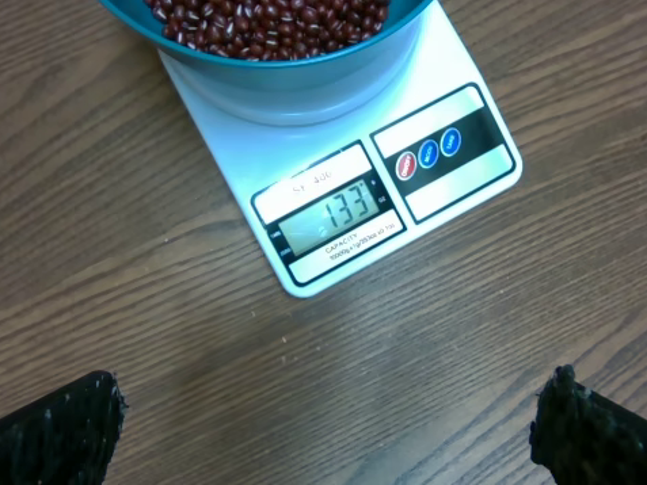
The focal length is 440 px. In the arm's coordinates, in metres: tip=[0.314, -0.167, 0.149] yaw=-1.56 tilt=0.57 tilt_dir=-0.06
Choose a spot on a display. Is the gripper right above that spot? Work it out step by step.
Display: at (345, 207)
Where the gripper would land: (320, 334)
Offset right in the image ≈ 0.012 m
Offset up in the image ≈ 0.069 m
Image right, in the arm's axes = (cos(yaw), sin(yaw)) = (cos(-1.56), sin(-1.56)) = (0.011, -1.000)
Image up, in the arm's axes = (-sin(yaw), cos(yaw)) = (1.000, 0.011)
Move = offset right × image right + offset up × image up = 0.012 × (0.011, -1.000) + 0.069 × (1.000, 0.011) = (0.069, -0.011) m
New position = tip + move = (0.314, -0.167) + (0.069, -0.011) = (0.383, -0.178) m
Length of the move = √(0.069² + (-0.011)²) = 0.070 m
Lined up (within 0.02 m)? 0.070 ≥ 0.02, so no
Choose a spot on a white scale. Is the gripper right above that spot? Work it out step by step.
White scale: at (360, 159)
Where the gripper would land: (320, 334)
Offset right in the image ≈ 0.019 m
Offset up in the image ≈ 0.095 m
Image right, in the arm's axes = (cos(yaw), sin(yaw)) = (cos(-1.56), sin(-1.56)) = (0.011, -1.000)
Image up, in the arm's axes = (-sin(yaw), cos(yaw)) = (1.000, 0.011)
Move = offset right × image right + offset up × image up = 0.019 × (0.011, -1.000) + 0.095 × (1.000, 0.011) = (0.095, -0.018) m
New position = tip + move = (0.314, -0.167) + (0.095, -0.018) = (0.409, -0.185) m
Length of the move = √(0.095² + (-0.018)²) = 0.097 m
Lined up (within 0.02 m)? 0.097 ≥ 0.02, so no
